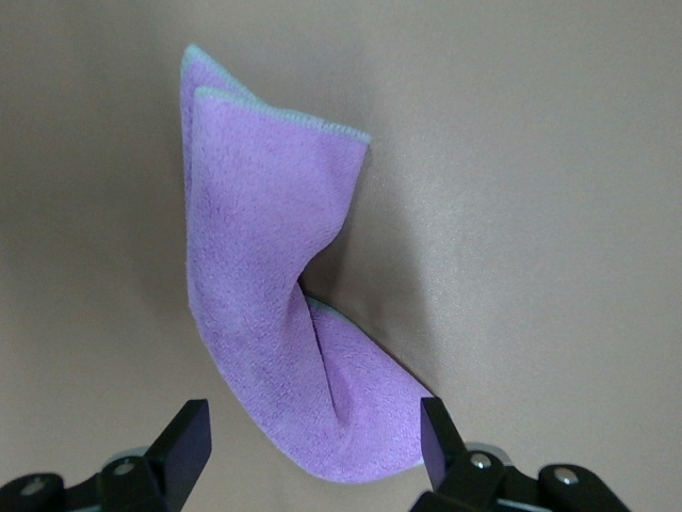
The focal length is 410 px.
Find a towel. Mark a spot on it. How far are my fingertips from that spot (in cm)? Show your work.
Where the fingertips would meet: at (316, 407), depth ~ 16.4 cm
Towel: at (271, 173), depth ~ 18.3 cm
Ahead = object depth - fingertip depth = 18.3 - 16.4 = 1.9 cm
Right of the fingertips ~ -2.1 cm
Down from the fingertips ~ -9.7 cm
Straight-line distance = sqrt(ahead**2 + right**2 + down**2) = sqrt(1.9**2 + (-2.1)**2 + (-9.7)**2) = 10.1 cm
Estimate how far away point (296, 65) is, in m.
0.215
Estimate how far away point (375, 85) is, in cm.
21.5
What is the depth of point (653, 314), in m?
0.219
